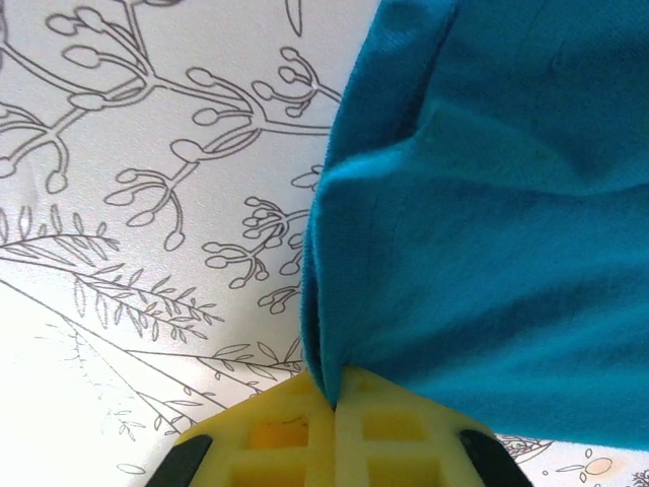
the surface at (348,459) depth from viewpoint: 5.7 cm
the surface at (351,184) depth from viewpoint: 7.6 cm
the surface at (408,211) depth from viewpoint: 8.1 cm
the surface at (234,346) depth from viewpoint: 9.5 cm
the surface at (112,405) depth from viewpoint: 10.0 cm
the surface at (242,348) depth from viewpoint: 9.6 cm
